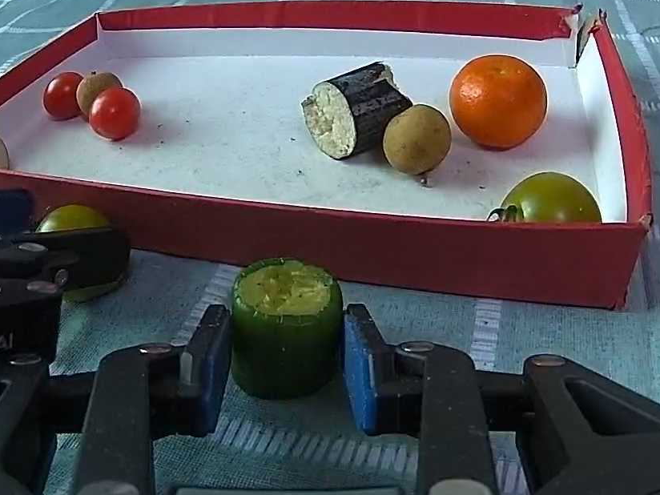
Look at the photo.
To get to the black-skinned sugarcane chunk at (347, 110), must the tray at (222, 175) move right or left in the picture?
right

Does the black-skinned sugarcane chunk span more than 0.74 in in width? Write 1 for yes and 0 for no.
1

